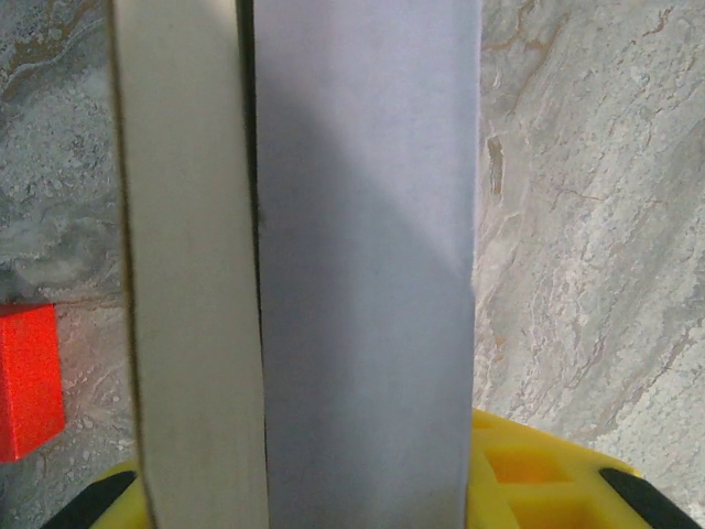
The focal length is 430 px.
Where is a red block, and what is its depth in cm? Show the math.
Pixel: (33, 418)
Endpoints: (32, 306), (32, 450)
Apparent span = 450 - 306 = 144 px
Real span ≈ 6.0 cm
Depth = focal length · real span / apparent span = 430 · 6.0 / 144 = 17.9 cm
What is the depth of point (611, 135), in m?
0.18
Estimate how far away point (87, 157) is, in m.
0.19
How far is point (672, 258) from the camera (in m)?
0.19
